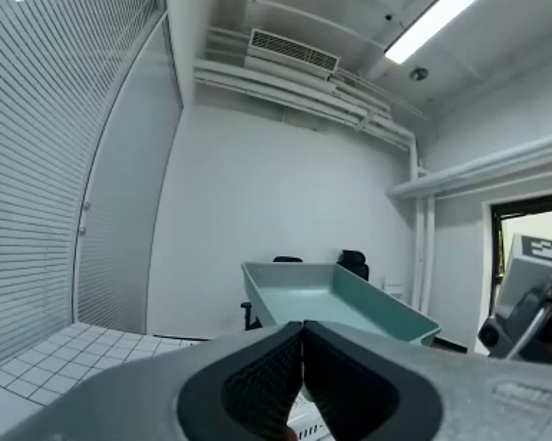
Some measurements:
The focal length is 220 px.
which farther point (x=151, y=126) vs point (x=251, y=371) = point (x=151, y=126)
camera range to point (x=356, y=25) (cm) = 168
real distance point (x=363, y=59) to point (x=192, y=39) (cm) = 189
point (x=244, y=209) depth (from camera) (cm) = 225
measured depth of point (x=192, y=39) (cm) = 152
